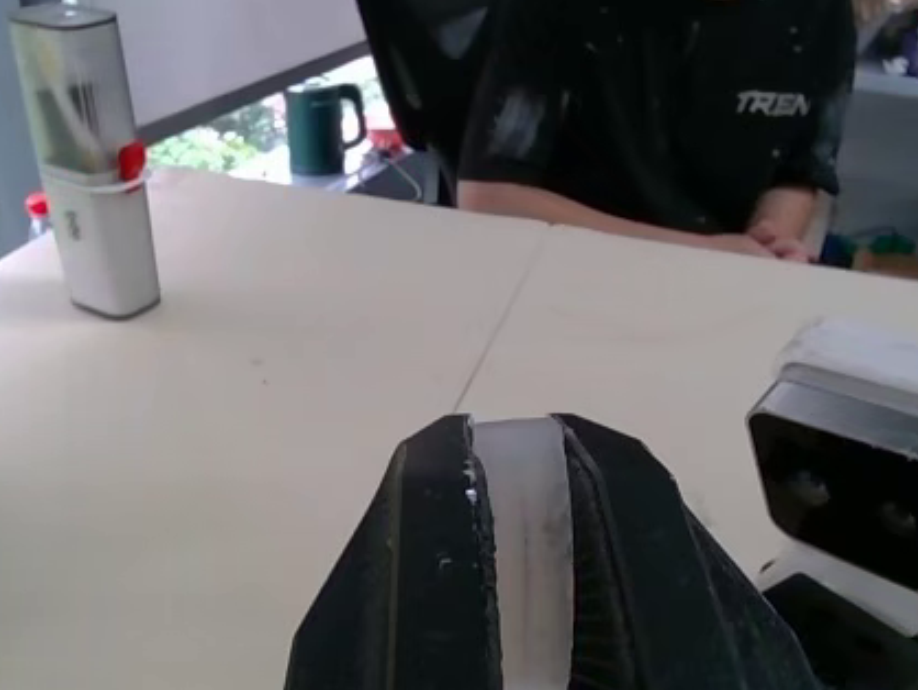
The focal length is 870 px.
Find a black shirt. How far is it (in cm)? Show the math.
Position in the image: (664, 60)
Edge pixels: (494, 41), (849, 86)
Span in the image = sqrt((849 - 494)^2 + (86 - 41)^2) = 358 px
Real span ≈ 40.3 cm
Depth = focal length * real span / span in the image = 870 * 40.3 / 358 = 97.9 cm
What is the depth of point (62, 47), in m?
0.48
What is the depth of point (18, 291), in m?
0.59
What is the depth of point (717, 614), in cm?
6.5
